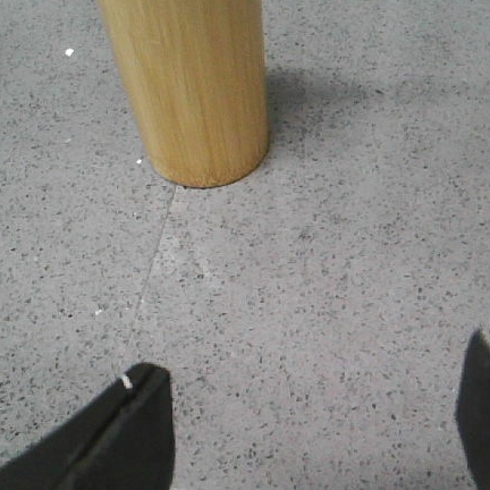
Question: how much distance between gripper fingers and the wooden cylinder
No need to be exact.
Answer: roughly 0.21 metres

